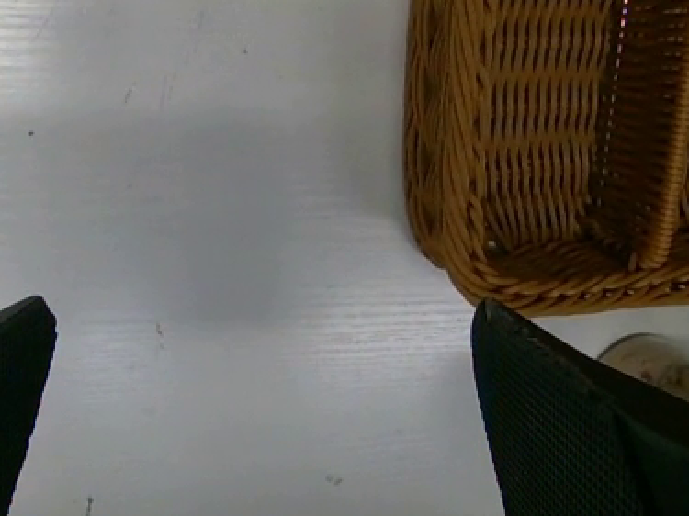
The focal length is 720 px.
Q: Looking at this photo, what's the depth of the point at (612, 358)? (in cm) A rough figure will do. Digits only.
A: 40
Q: Guess how far the wicker tray near (473, 56) is from the lens. (in cm) A rough figure will do. Digits only.
A: 26
Q: How far is the point at (50, 335) to the wicker tray near (473, 56)? (in cm) A rough figure will do. Digits only.
A: 18
Q: How do the point at (460, 2) and the point at (517, 89) compare, which is closer to the camera?
A: point at (460, 2)
Q: distance camera the point at (15, 246)
(in cm) A rough figure will do. Digits only.
A: 28
Q: Estimate the distance between the camera and the point at (122, 30). (in cm) A rough figure will do. Digits only.
A: 27
Q: What's the z-distance of the point at (50, 335) from the camera? (in cm) A rough figure will do. Digits only.
A: 15
Q: Work out how far the point at (101, 94) is from the camera's viewpoint. (in cm) A rough figure will do. Digits only.
A: 27
